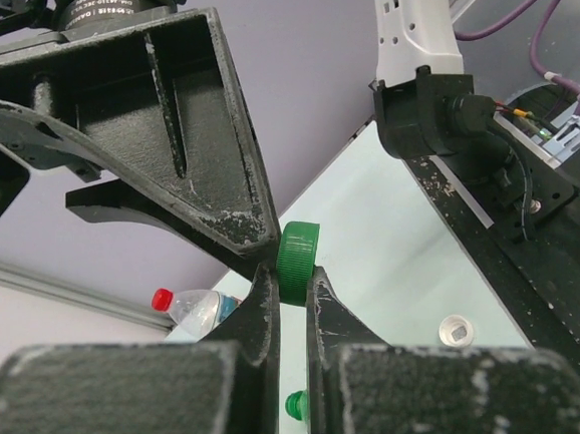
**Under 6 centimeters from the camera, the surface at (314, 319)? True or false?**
False

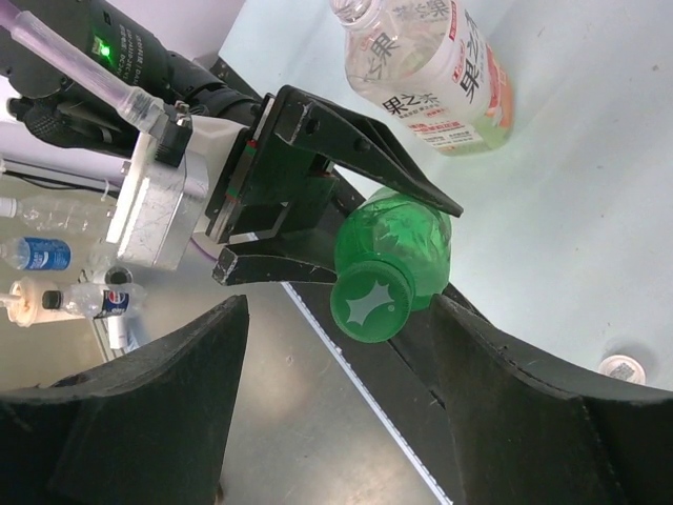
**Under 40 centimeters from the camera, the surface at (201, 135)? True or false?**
True

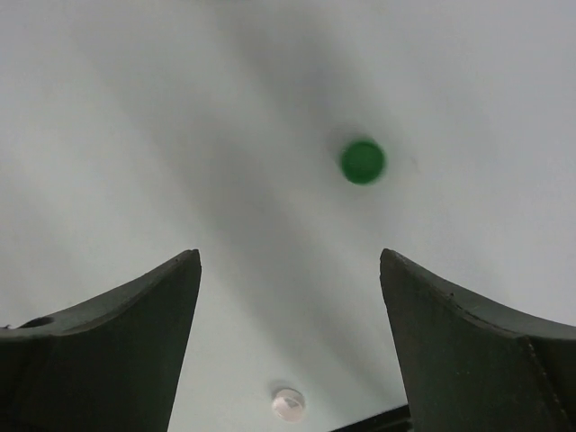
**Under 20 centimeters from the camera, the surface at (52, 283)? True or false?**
False

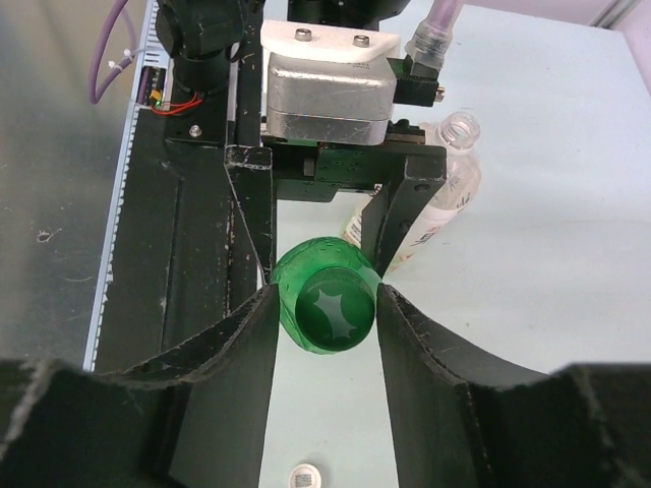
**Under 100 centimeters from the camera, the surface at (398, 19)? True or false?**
True

